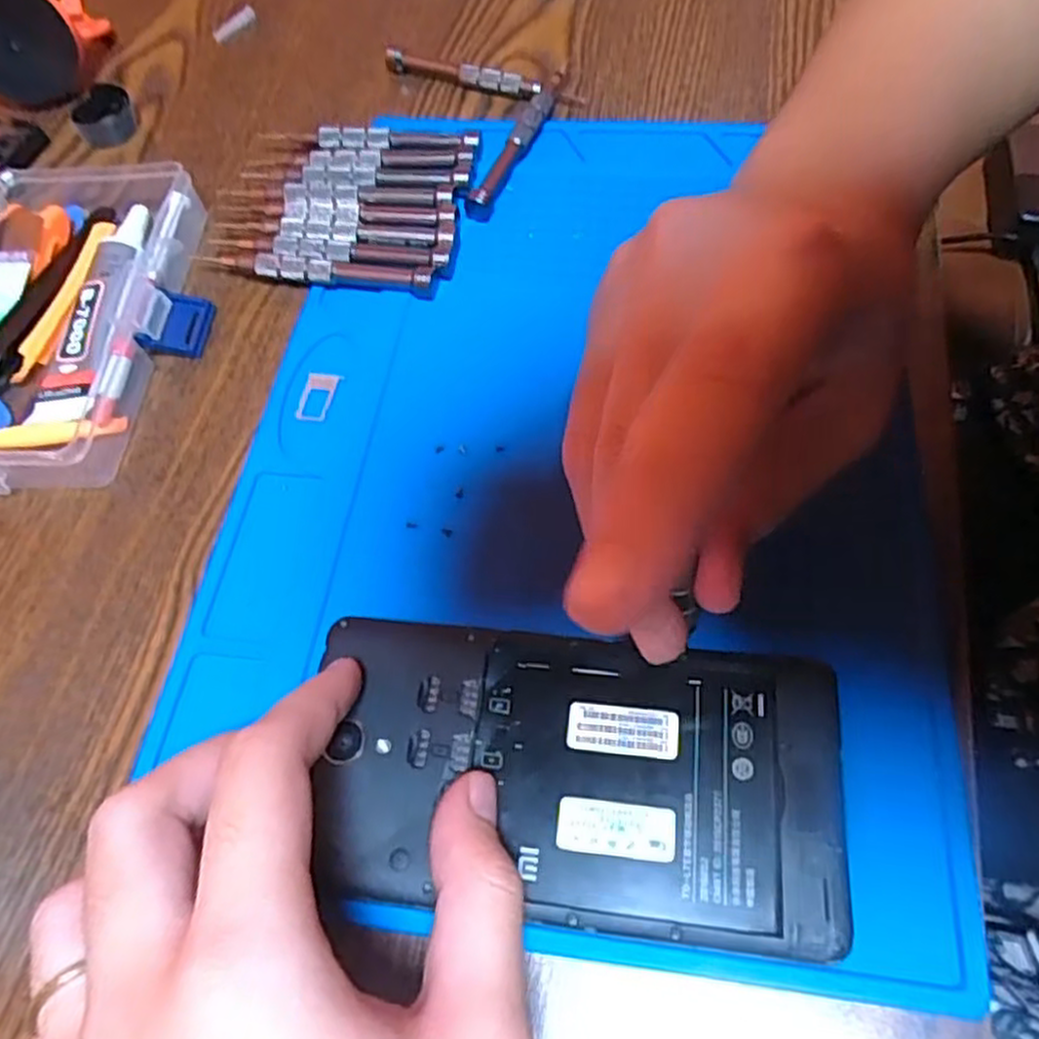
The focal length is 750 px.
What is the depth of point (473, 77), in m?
0.362
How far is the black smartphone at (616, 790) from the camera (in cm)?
20.5
